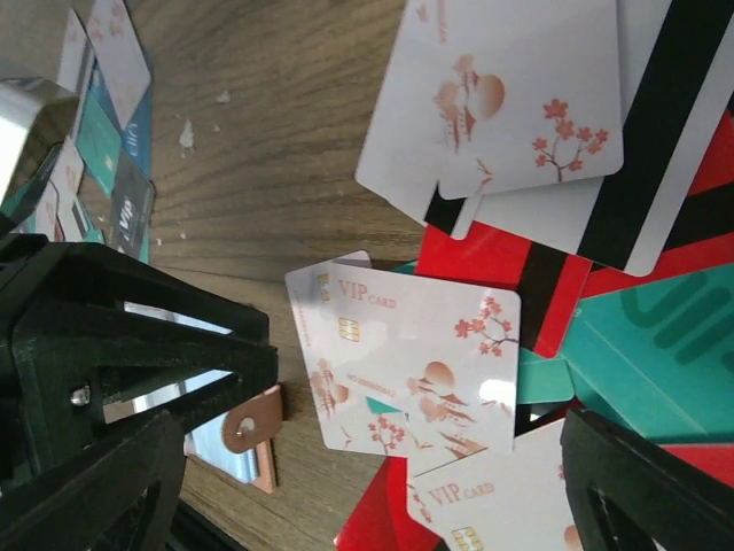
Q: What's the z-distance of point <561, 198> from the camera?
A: 12cm
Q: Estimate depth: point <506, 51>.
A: 13cm
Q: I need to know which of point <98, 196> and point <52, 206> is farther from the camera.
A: point <52, 206>
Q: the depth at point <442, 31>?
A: 14cm
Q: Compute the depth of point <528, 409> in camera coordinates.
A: 14cm
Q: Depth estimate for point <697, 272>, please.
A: 11cm
